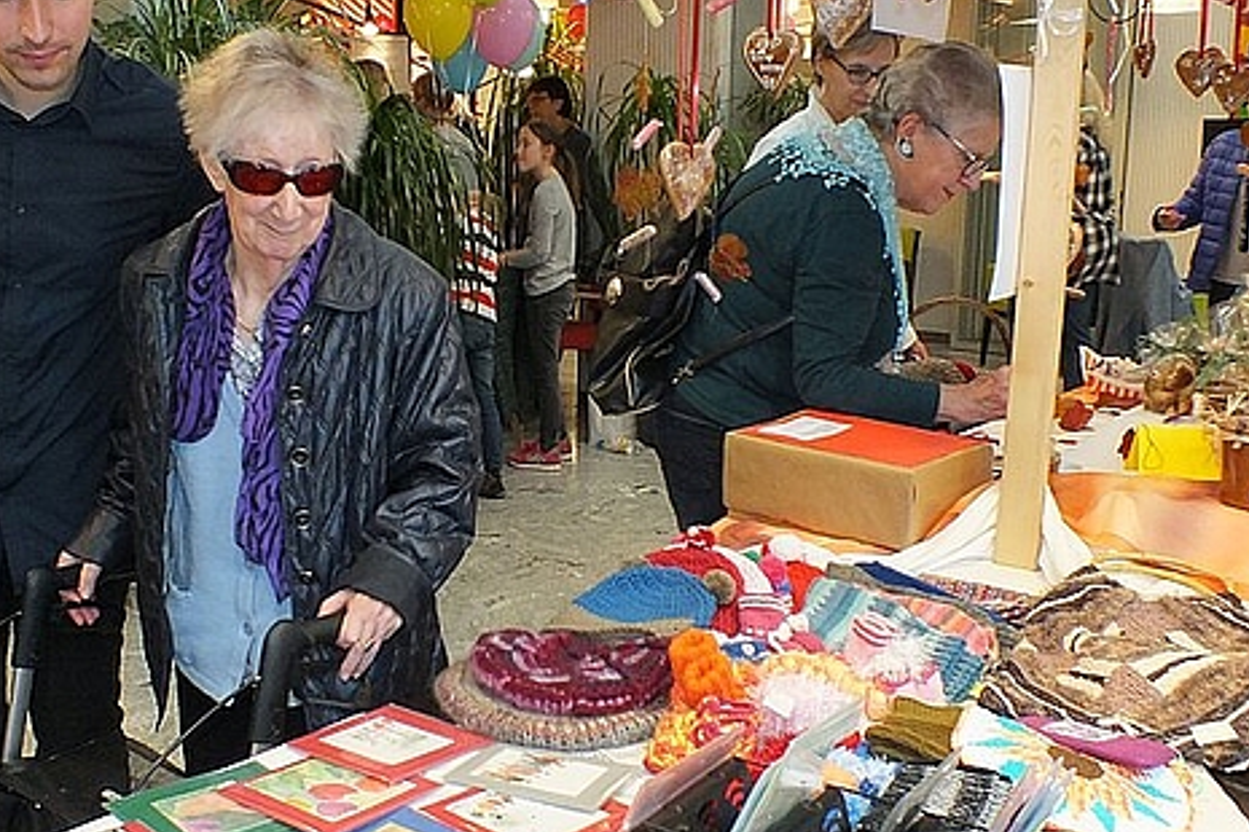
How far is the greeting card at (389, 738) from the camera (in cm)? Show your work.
Endpoints: (291, 743), (489, 743)
Physical size ≈ 20.6 cm
Apparent size = 489 - 291 = 198 px
Focal length ≈ 1330 px
Distance = focal length · physical size / apparent size = 1330 · 20.6 / 198 = 138.4 cm
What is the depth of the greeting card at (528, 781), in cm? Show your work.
Endpoints: (455, 759), (629, 791)
Physical size ≈ 17.6 cm
Apparent size = √((629 - 455)² + (791 - 759)²) = 177 px
Distance = focal length · physical size / apparent size = 1330 · 17.6 / 177 = 132.2 cm
